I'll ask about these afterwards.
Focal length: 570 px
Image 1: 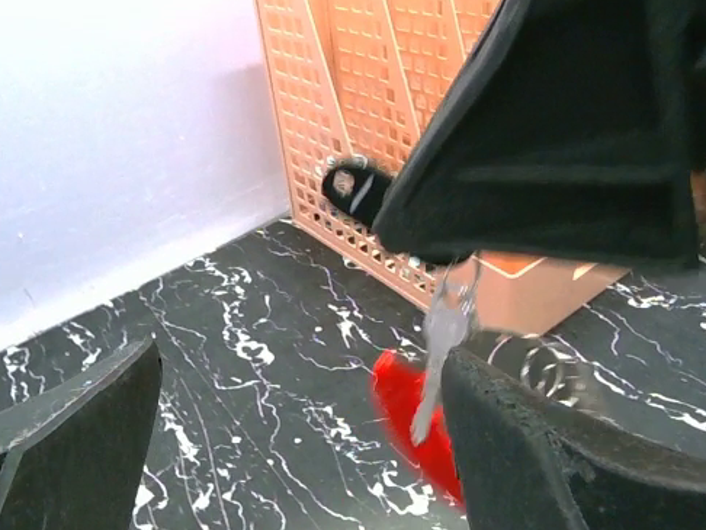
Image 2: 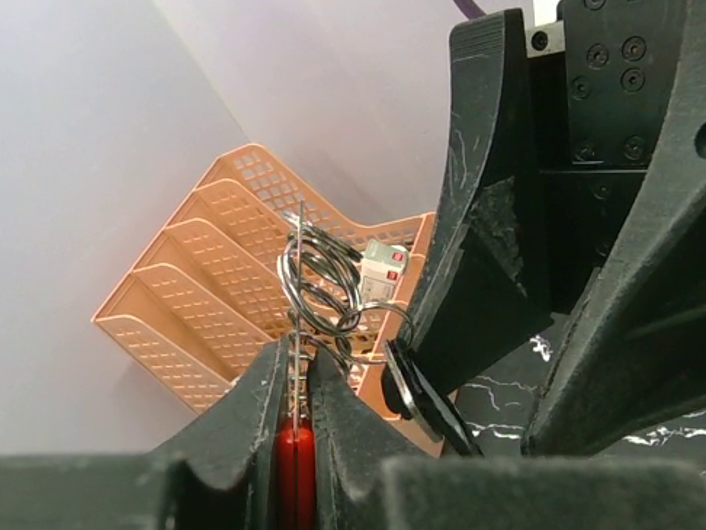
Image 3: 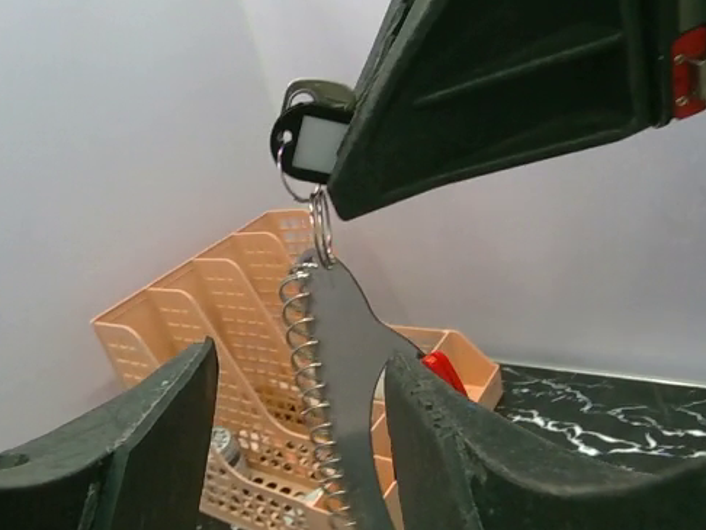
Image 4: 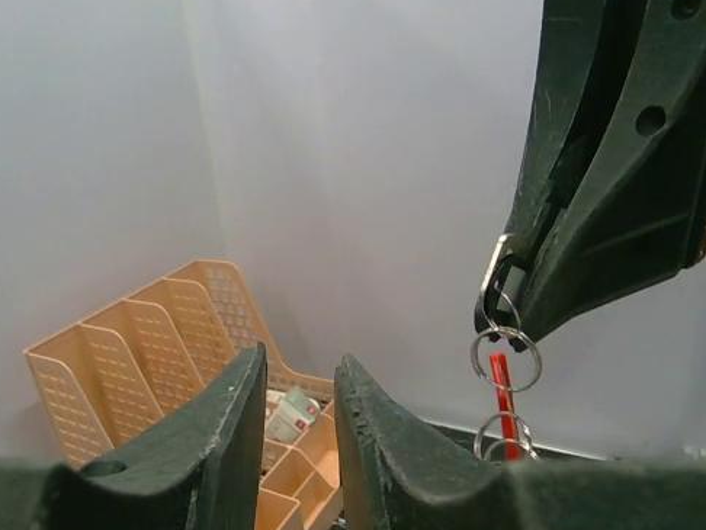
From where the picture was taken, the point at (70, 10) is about 735 mm away.
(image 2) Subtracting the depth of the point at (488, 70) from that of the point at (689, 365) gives -30 mm.
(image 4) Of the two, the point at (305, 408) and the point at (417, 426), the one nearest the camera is the point at (417, 426).
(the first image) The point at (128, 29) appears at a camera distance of 540 mm.
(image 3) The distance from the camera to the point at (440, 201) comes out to 820 mm.
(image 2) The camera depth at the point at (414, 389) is 152 mm.
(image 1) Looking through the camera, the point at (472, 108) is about 128 mm away.
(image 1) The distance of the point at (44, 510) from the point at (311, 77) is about 494 mm.
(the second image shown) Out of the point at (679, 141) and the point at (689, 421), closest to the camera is the point at (679, 141).
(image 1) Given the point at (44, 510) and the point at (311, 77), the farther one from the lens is the point at (311, 77).
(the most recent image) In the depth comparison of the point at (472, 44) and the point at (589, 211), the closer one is the point at (589, 211).
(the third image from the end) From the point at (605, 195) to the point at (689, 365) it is 56 mm.
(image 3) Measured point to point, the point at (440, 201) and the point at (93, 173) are 463 mm apart.
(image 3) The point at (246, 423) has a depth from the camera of 692 mm.
